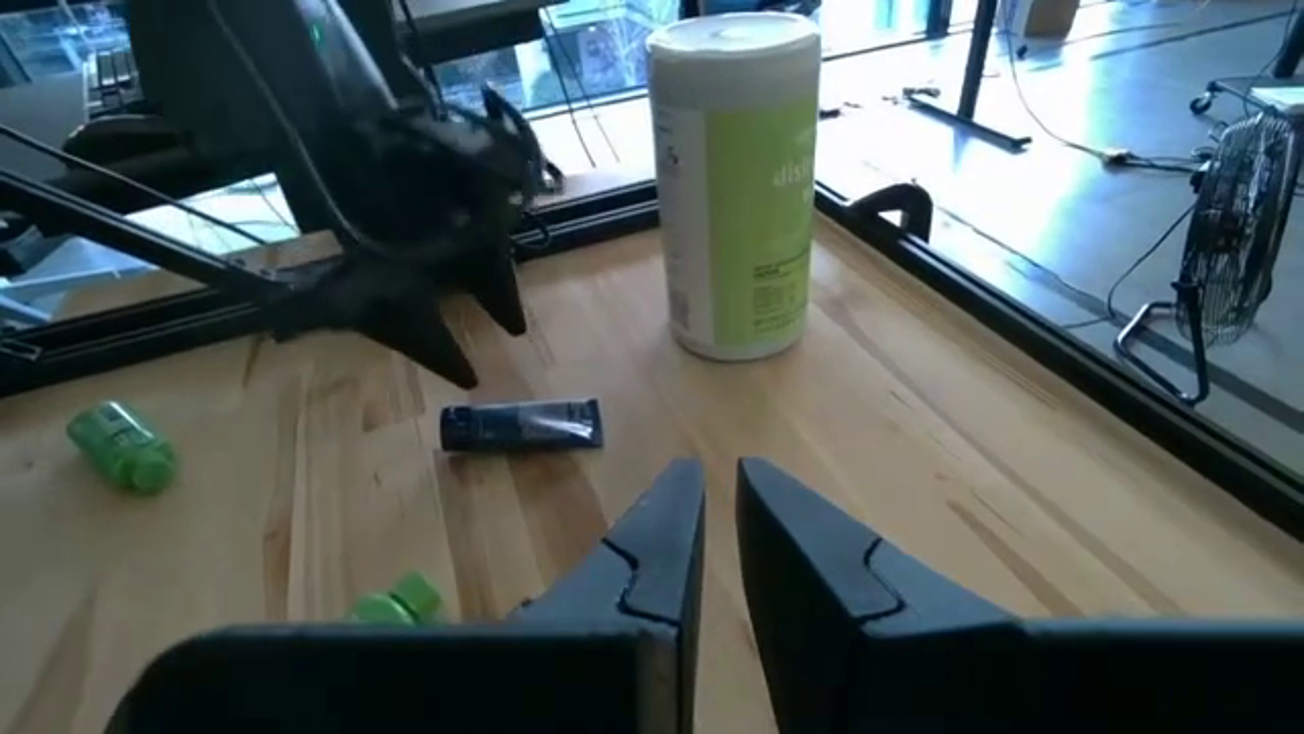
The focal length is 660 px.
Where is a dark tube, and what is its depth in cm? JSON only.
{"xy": [555, 425], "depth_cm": 42.3}
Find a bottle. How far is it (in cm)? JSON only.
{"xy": [125, 447], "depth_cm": 42.2}
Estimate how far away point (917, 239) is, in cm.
57.3
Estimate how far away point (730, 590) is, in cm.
33.7
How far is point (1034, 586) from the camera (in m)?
0.325
